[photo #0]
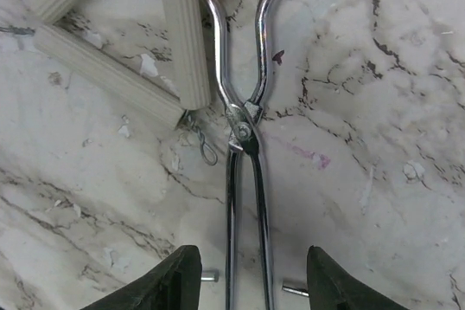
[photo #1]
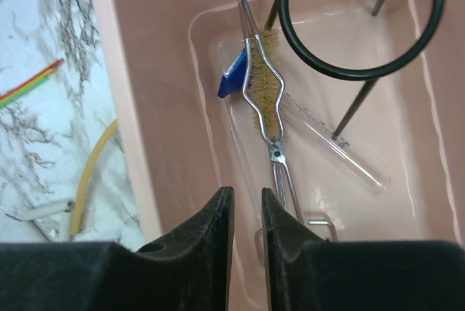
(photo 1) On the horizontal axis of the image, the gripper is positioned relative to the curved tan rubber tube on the right.
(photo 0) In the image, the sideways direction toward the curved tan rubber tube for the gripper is left.
